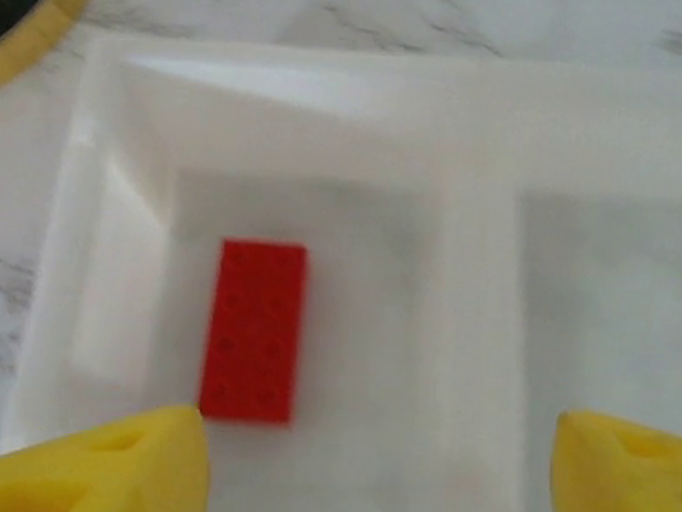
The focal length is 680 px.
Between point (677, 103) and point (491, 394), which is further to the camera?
point (677, 103)

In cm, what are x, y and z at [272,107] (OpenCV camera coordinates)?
(-2.3, -4.9, 22.5)

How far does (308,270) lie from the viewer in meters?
0.268

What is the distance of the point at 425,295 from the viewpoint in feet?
0.873

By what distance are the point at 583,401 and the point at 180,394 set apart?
0.492ft

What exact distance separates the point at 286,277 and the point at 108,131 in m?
0.078

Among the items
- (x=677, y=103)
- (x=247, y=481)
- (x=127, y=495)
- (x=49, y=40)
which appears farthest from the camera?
(x=49, y=40)

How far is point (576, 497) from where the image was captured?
0.084 m

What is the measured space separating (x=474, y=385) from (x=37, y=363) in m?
0.115

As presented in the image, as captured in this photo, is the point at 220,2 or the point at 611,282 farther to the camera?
the point at 220,2

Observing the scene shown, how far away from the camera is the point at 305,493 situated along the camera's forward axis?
0.245 m

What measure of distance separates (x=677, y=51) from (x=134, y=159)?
242 millimetres

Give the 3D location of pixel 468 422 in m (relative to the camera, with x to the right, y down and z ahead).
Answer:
(0.033, 0.043, 0.176)

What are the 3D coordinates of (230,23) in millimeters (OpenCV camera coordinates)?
(-49, -104, 303)

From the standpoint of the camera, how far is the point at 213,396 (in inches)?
9.14

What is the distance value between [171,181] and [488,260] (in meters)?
0.139

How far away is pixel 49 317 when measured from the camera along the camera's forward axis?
187 millimetres

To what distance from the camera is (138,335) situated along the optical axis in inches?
9.67

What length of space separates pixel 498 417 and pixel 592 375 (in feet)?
0.316

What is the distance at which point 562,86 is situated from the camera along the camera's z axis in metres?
0.206

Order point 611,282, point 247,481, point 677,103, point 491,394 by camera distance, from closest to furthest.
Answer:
point 491,394, point 677,103, point 247,481, point 611,282

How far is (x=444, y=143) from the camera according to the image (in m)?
0.208

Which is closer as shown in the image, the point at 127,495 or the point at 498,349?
the point at 127,495
